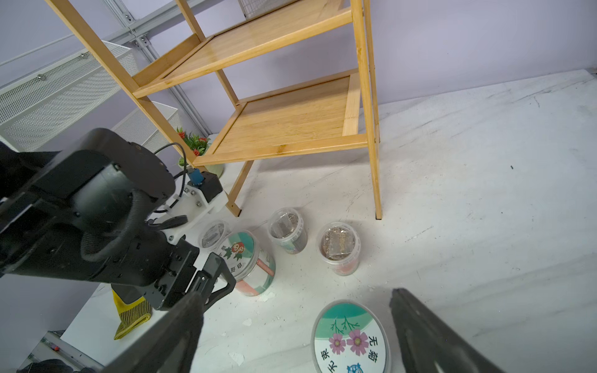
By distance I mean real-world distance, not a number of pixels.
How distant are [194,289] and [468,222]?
0.415m

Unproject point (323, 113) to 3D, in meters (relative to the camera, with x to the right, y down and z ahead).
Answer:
(0.052, -0.114, 0.375)

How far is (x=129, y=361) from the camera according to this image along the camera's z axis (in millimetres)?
59

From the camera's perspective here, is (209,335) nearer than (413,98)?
Yes

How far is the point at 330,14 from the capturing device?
0.202 m

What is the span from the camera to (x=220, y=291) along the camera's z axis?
0.899ft

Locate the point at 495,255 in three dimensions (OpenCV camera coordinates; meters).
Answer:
(0.293, 0.100, 0.305)

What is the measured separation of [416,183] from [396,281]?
191 mm

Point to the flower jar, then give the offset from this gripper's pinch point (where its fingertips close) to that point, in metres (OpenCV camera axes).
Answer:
(350,339), offset (0.061, 0.110, 0.134)

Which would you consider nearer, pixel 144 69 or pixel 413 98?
pixel 144 69

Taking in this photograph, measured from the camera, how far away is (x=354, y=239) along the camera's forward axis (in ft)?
1.072

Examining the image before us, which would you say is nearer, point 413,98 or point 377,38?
point 377,38

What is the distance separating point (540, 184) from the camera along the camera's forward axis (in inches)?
13.52

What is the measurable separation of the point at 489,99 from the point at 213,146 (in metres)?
0.642

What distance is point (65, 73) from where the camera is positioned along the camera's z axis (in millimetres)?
527

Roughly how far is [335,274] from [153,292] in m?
0.265

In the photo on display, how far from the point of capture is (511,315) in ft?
0.855

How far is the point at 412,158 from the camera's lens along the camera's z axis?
465mm
